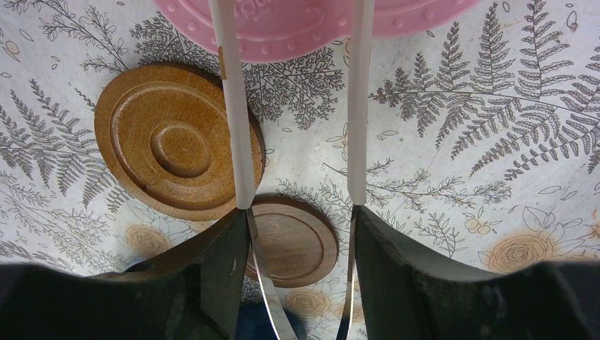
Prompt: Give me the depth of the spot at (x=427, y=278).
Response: 6.1 cm

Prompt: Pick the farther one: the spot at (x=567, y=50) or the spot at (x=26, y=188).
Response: the spot at (x=26, y=188)

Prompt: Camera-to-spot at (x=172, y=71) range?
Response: 16.8 cm

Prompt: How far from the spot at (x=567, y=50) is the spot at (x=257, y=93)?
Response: 16.2 cm

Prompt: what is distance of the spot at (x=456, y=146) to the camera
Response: 18.2 cm

